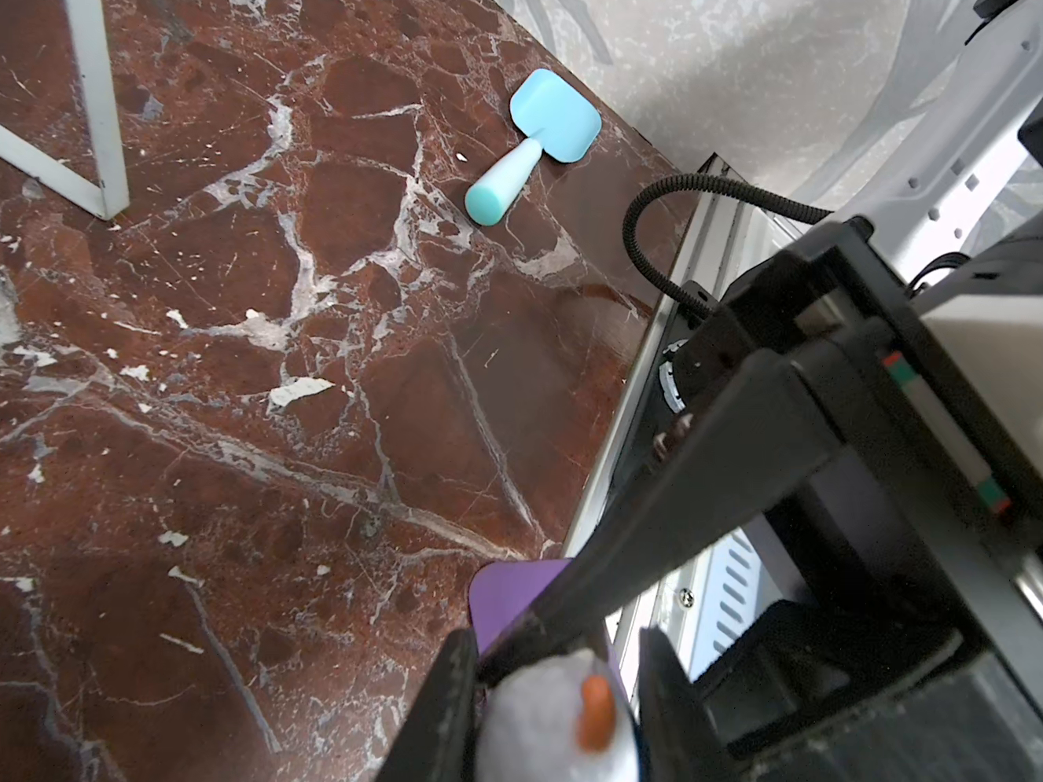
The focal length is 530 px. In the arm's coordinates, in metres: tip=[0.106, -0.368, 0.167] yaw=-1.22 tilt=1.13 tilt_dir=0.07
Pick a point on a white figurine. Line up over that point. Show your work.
White figurine: at (556, 740)
Where the gripper would land: (351, 708)
Error right in the image ≈ -0.009 m (measured in the arm's xy plane; from this camera angle, the point appears right of the landing spot)
Error up in the image ≈ -0.010 m
Image right, in the arm's axes = (cos(yaw), sin(yaw)) = (cos(-1.22), sin(-1.22)) = (0.344, -0.939)
Image up, in the arm's axes = (-sin(yaw), cos(yaw)) = (0.939, 0.344)
Move = error right × image right + error up × image up = -0.009 × (0.344, -0.939) + (-0.010) × (0.939, 0.344) = (-0.012, 0.005) m
New position = tip + move = (0.106, -0.368) + (-0.012, 0.005) = (0.094, -0.363) m
Distance to move = √((-0.012)² + 0.005²) = 0.013 m
Lined up before moving (within 0.02 m)? 0.013 < 0.02, so yes
